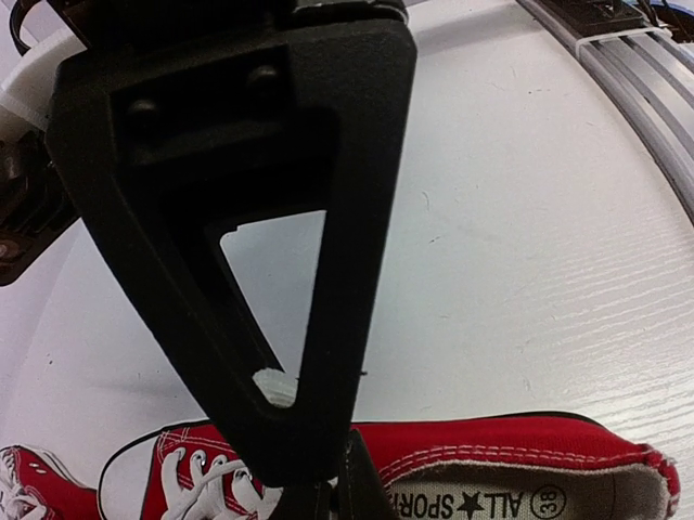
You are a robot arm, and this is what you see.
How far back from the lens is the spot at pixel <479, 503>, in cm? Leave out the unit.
10.4

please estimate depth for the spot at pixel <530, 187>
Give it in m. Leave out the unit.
0.191

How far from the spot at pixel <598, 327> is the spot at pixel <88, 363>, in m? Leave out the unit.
0.400

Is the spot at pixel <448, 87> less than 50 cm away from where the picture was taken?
yes

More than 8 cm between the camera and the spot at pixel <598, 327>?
yes

